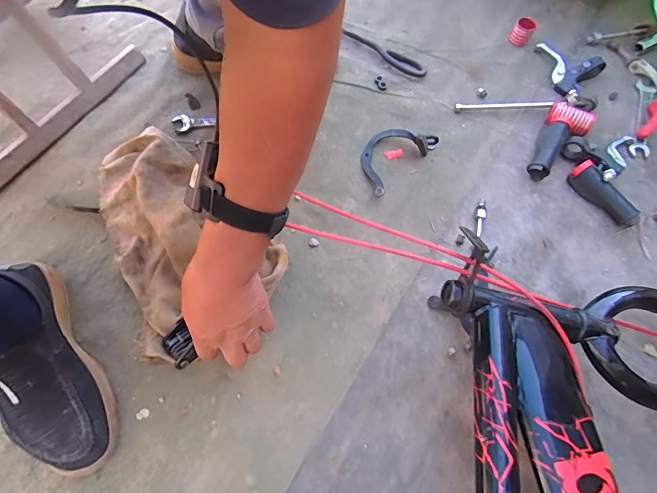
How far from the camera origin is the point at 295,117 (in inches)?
12.13

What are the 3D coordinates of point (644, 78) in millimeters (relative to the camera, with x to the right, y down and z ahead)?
(495, -264, 668)

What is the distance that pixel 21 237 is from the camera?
1.827 ft

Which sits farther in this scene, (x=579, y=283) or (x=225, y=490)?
(x=579, y=283)

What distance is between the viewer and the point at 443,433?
0.477 m

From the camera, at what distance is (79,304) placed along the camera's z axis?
0.528 m

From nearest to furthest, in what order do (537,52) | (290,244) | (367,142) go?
(290,244), (367,142), (537,52)

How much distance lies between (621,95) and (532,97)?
0.136 m

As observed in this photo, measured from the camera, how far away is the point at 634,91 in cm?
67.5

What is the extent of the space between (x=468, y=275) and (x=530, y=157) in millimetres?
293

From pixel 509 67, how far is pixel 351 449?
25.01 inches

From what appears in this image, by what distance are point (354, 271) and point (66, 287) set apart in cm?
38.4

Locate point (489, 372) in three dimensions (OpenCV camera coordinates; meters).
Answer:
(0.158, 0.124, 0.411)

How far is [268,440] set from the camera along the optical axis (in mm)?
470

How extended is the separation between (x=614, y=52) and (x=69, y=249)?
0.912m

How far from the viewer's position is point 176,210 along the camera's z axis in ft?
1.748

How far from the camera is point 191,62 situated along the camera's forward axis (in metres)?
0.657

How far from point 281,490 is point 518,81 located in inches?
26.94

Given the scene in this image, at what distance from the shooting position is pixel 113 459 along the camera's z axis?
0.461 m

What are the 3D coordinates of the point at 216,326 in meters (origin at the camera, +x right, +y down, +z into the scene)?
(-0.115, 0.082, 0.417)

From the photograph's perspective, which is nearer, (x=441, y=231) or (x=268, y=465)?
(x=268, y=465)

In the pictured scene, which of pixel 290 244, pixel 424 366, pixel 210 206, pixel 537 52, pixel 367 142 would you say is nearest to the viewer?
pixel 210 206
